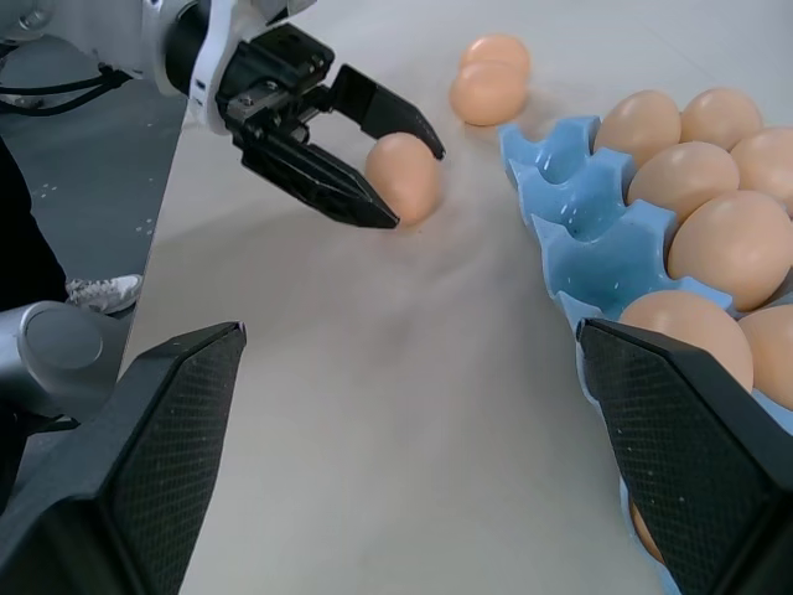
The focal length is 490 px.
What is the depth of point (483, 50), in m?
0.322
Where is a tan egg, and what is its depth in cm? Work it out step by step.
Position in the image: (734, 247)
Edge pixels: (715, 288), (761, 193)
Span in the image = sqrt((761 - 715)^2 + (288 - 193)^2) = 106 px
True span ≈ 3.7 cm
Depth = focal length * true span / span in the image = 490 * 3.7 / 106 = 17.1 cm
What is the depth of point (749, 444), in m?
0.059
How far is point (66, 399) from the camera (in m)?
0.365
